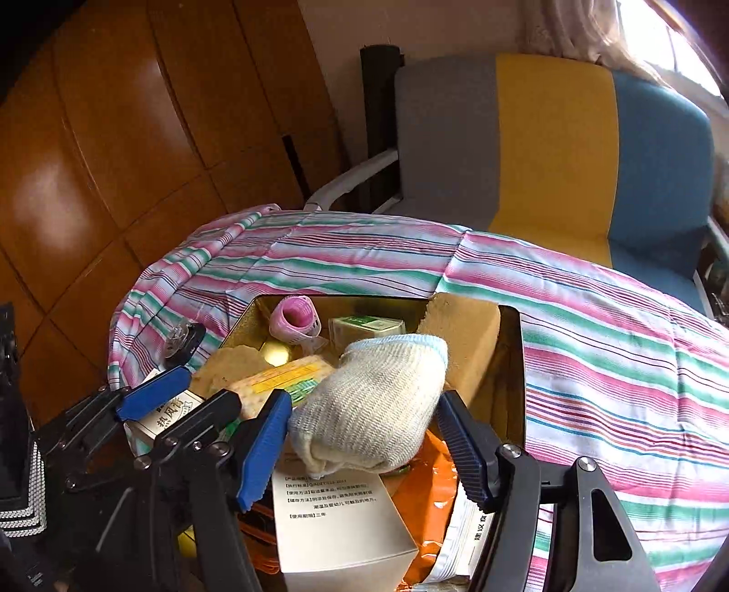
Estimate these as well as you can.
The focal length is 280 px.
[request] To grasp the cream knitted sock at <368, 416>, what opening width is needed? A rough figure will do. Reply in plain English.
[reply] The width of the cream knitted sock at <368, 416> is 6 centimetres.
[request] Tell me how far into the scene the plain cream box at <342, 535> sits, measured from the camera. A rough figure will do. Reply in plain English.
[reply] Seen from the camera, the plain cream box at <342, 535> lies at a depth of 8 centimetres.
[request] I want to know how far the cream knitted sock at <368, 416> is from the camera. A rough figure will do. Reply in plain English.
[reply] The cream knitted sock at <368, 416> lies at roughly 9 centimetres from the camera.
